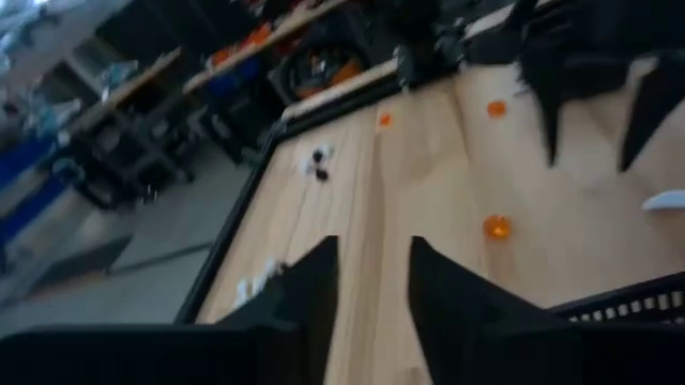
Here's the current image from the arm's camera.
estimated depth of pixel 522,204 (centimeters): 34.0
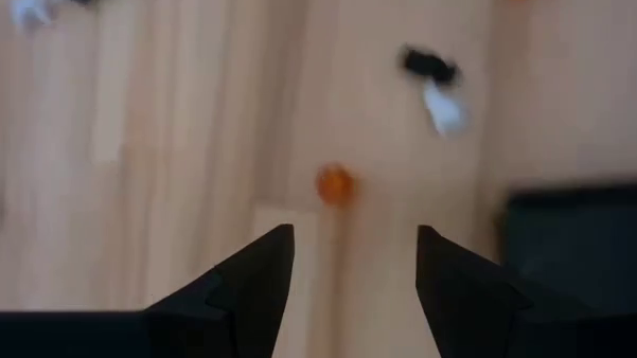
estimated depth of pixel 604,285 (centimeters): 18.4
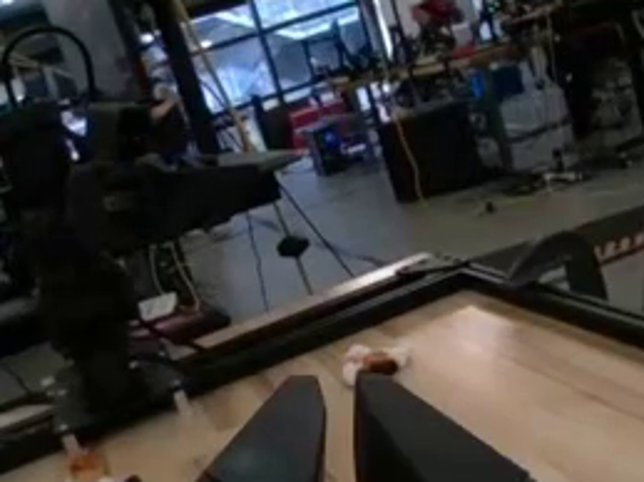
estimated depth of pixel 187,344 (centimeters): 83.3
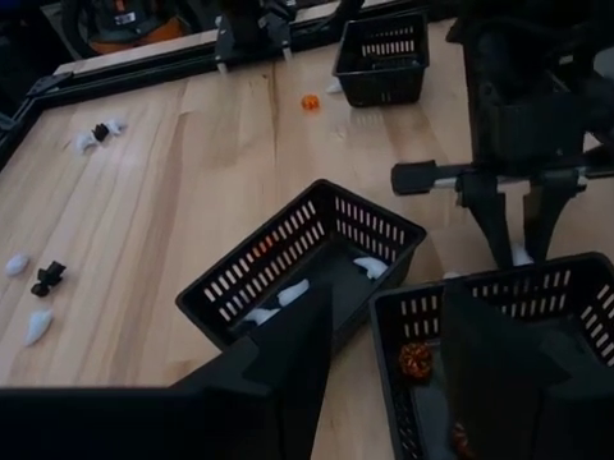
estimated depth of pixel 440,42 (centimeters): 58.7
